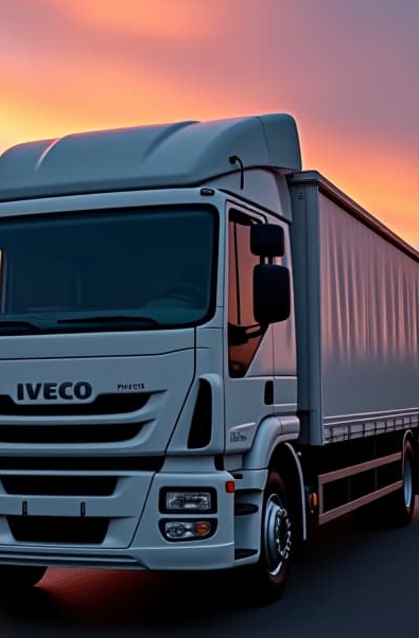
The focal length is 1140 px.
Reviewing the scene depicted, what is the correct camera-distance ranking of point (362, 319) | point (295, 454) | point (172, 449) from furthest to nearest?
point (362, 319) → point (295, 454) → point (172, 449)

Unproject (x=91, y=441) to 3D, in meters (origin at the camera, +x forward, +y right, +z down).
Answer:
(7.43, -0.77, 0.80)

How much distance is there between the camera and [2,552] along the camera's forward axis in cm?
763

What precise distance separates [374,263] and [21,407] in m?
5.46

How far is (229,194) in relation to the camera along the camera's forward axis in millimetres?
7980

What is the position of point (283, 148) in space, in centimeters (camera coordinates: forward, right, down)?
(928, 60, -139)

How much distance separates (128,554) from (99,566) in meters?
0.24

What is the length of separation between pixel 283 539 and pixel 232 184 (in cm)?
265

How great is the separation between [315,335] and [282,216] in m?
1.03

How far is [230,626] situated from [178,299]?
89.4 inches

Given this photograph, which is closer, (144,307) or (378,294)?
(144,307)

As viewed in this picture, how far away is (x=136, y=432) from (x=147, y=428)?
0.28 ft

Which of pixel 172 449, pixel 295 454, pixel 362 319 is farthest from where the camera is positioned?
pixel 362 319

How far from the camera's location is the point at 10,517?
7.66 m

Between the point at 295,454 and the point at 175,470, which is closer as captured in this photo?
the point at 175,470

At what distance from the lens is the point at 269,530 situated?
817 cm

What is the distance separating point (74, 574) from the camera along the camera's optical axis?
9877 millimetres

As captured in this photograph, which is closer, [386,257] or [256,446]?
[256,446]

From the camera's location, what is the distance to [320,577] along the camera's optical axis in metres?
9.93

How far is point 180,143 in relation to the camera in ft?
27.1

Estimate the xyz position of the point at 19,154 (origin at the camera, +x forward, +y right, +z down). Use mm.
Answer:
(8841, -1486, -1292)

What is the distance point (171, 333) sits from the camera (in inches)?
291

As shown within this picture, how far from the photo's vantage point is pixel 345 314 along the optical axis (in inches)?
410
